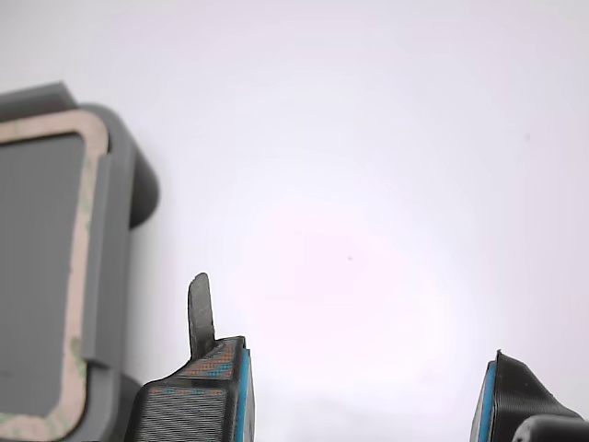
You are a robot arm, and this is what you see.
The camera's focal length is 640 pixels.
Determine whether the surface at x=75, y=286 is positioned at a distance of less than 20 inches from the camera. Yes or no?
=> Yes
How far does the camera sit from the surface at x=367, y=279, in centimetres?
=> 29.9 centimetres
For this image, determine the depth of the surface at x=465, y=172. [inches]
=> 12.4 inches
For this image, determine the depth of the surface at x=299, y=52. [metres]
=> 0.348 metres
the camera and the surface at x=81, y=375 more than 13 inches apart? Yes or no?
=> No
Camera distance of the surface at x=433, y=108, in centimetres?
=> 32.8 centimetres
